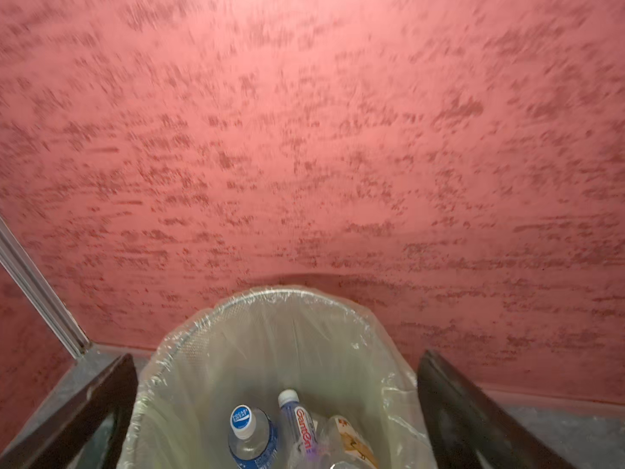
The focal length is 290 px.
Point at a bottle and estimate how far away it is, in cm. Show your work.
Pixel: (253, 435)
Opposite edges: (228, 436), (277, 436)
Size in the image = 277 - 228 = 49 px
Physical size ~ 6.6 cm
Depth = focal length * physical size / size in the image = 290 * 6.6 / 49 = 39.1 cm
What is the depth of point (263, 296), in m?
0.39
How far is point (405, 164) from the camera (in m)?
0.34
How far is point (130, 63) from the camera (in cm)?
35.9
